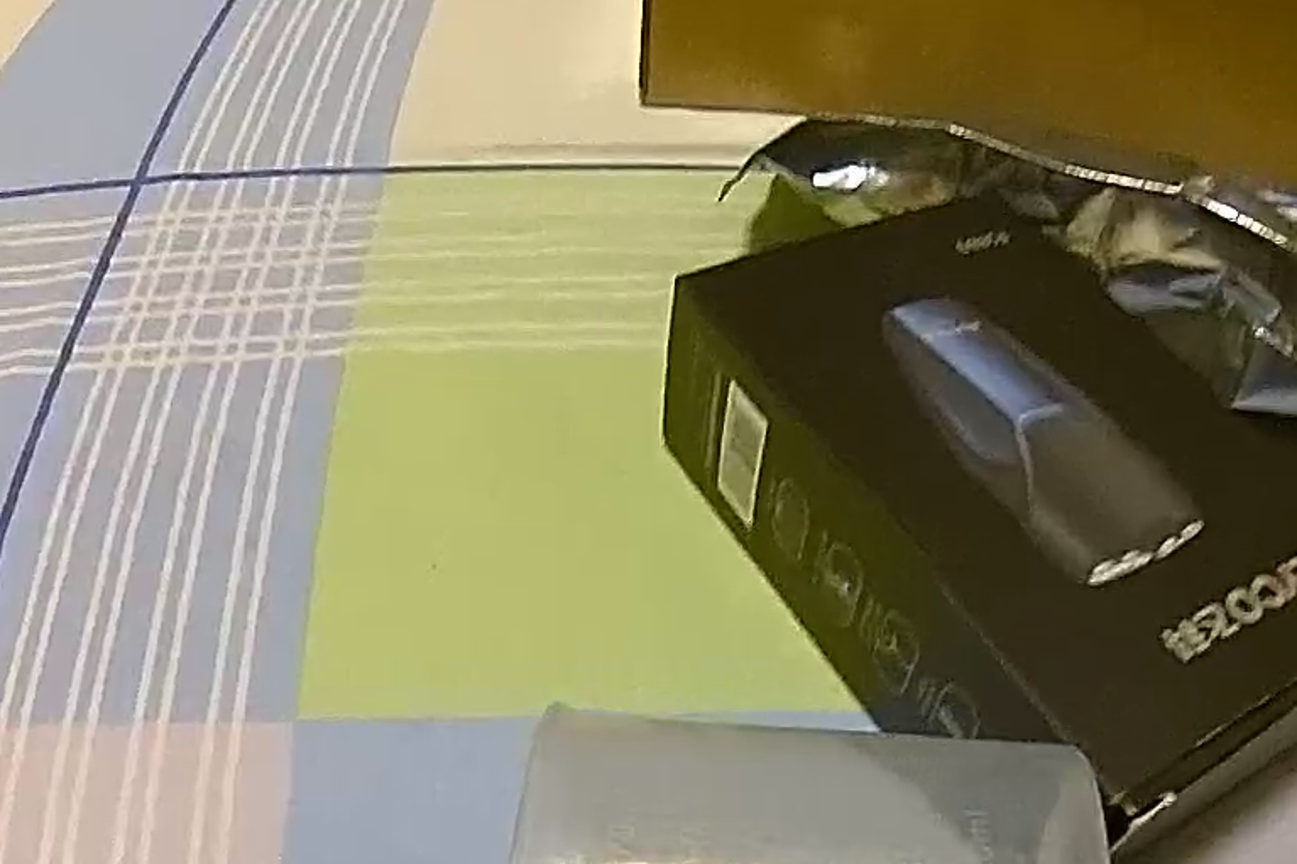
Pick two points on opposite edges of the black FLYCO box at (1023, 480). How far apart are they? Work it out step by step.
Real span: about 8.4 cm
Endpoints: (822, 646), (1172, 359)
Span in the image = sqrt((1172 - 822)^2 + (646 - 359)^2) = 453 px
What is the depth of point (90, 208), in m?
0.284
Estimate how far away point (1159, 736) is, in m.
0.177
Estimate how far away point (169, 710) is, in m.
0.205
